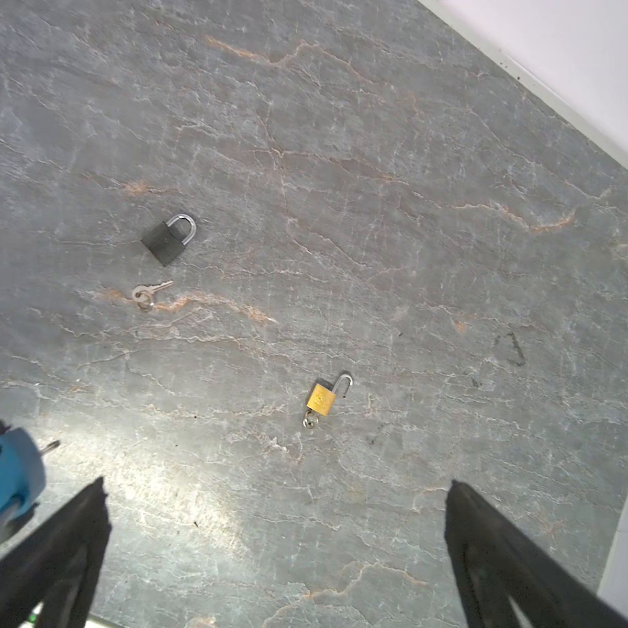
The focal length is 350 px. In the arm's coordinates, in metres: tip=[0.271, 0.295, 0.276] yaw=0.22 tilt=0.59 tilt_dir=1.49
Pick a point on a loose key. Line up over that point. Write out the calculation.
Loose key: at (149, 293)
Spot straight below the gripper: (219, 382)
Error right in the image ~ -0.069 m
Error up in the image ~ 0.082 m
Image right, in the arm's axes = (cos(yaw), sin(yaw)) = (cos(0.22), sin(0.22)) = (0.976, 0.218)
Image up, in the arm's axes = (-sin(yaw), cos(yaw)) = (-0.218, 0.976)
Move = error right * image right + error up * image up = -0.069 * (0.976, 0.218) + 0.082 * (-0.218, 0.976) = (-0.085, 0.065) m
Goal = tip + move = (0.271, 0.295) + (-0.085, 0.065) = (0.186, 0.360) m
Length of the move = sqrt((-0.085)**2 + 0.065**2) = 0.107 m
Lined up before moving (within 0.02 m)? 0.107 >= 0.02, so no
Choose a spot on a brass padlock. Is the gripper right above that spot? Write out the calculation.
Brass padlock: at (322, 398)
Spot straight below the gripper: (219, 382)
Error right in the image ~ 0.104 m
Error up in the image ~ -0.017 m
Image right, in the arm's axes = (cos(yaw), sin(yaw)) = (cos(0.22), sin(0.22)) = (0.976, 0.218)
Image up, in the arm's axes = (-sin(yaw), cos(yaw)) = (-0.218, 0.976)
Move = error right * image right + error up * image up = 0.104 * (0.976, 0.218) + (-0.017) * (-0.218, 0.976) = (0.105, 0.006) m
Goal = tip + move = (0.271, 0.295) + (0.105, 0.006) = (0.376, 0.301) m
Length of the move = sqrt(0.105**2 + 0.006**2) = 0.105 m
Lined up (within 0.02 m)? 0.105 >= 0.02, so no
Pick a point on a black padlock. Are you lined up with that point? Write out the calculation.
Black padlock: at (167, 239)
Spot straight below the gripper: (219, 382)
Error right in the image ~ -0.052 m
Error up in the image ~ 0.129 m
Image right, in the arm's axes = (cos(yaw), sin(yaw)) = (cos(0.22), sin(0.22)) = (0.976, 0.218)
Image up, in the arm's axes = (-sin(yaw), cos(yaw)) = (-0.218, 0.976)
Move = error right * image right + error up * image up = -0.052 * (0.976, 0.218) + 0.129 * (-0.218, 0.976) = (-0.079, 0.115) m
Goal = tip + move = (0.271, 0.295) + (-0.079, 0.115) = (0.192, 0.410) m
Length of the move = sqrt((-0.079)**2 + 0.115**2) = 0.140 m
Lined up (within 0.02 m)? 0.140 >= 0.02, so no
